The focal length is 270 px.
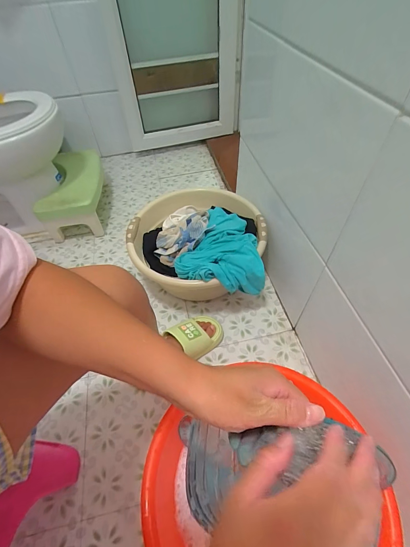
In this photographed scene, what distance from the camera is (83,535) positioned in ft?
1.840

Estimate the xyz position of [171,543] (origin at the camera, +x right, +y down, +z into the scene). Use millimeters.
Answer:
(-51, 403, 410)

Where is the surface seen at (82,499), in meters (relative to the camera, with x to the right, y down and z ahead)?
(-0.266, 0.491, 0.597)

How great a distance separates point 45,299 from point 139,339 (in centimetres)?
9.9

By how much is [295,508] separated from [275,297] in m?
0.743

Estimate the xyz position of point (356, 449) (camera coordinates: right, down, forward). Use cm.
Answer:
(11.7, 13.5, 21.1)

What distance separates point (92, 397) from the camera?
0.734 meters

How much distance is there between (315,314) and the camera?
78.2 cm

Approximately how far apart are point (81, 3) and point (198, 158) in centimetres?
81.6

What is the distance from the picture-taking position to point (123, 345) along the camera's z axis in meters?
0.249

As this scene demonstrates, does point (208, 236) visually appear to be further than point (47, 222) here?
No

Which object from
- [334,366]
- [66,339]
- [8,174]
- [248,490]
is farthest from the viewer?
[8,174]

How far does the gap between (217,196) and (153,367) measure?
0.793 metres

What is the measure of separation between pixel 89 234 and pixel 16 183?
327mm

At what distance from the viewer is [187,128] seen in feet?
4.658

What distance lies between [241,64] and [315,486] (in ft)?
5.018

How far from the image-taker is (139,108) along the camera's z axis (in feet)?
4.556

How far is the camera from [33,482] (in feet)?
1.674

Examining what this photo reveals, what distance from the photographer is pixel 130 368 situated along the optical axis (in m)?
0.248

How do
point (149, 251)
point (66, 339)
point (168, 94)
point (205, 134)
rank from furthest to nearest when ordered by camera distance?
point (205, 134)
point (168, 94)
point (149, 251)
point (66, 339)

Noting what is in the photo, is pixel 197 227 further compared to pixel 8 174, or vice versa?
pixel 8 174

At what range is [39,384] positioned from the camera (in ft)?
1.102

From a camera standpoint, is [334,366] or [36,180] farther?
[36,180]
